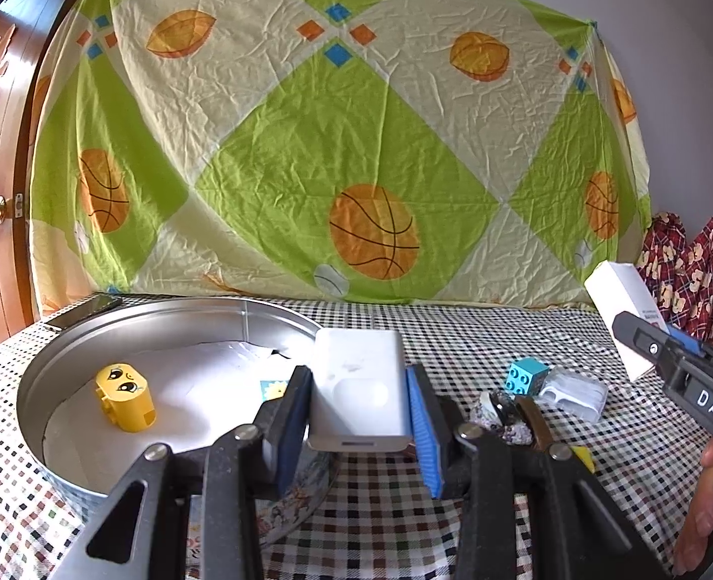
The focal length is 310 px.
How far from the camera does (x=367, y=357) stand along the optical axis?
0.12 m

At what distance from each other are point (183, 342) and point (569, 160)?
756mm

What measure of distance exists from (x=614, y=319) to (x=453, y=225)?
396 millimetres

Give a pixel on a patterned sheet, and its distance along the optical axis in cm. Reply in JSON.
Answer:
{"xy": [342, 153], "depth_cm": 45.1}

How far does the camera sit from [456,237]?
0.52 m

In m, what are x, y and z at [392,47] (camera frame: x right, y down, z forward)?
(0.061, -0.420, 0.407)

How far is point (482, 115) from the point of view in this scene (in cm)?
45.9

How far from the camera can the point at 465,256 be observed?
530mm

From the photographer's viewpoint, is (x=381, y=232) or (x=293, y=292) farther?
(x=293, y=292)

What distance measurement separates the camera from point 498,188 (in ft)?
1.64

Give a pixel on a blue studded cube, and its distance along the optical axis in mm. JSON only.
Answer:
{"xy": [527, 375], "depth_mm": 276}

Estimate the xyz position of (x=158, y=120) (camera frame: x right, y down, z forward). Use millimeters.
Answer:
(-340, -294, 390)

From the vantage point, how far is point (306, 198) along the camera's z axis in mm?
467

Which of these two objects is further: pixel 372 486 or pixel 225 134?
pixel 225 134

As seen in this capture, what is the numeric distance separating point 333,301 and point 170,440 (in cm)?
39.2

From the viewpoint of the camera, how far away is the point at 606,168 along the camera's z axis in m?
0.50

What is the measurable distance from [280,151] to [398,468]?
17.74 inches

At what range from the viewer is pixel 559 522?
0.04 m

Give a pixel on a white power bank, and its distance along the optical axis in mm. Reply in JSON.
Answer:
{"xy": [360, 394], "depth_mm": 107}

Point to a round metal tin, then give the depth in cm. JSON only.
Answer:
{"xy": [166, 319], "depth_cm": 29.7}

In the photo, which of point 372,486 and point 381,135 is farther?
point 381,135

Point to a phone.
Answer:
(85, 310)

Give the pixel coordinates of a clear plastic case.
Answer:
[576,394]
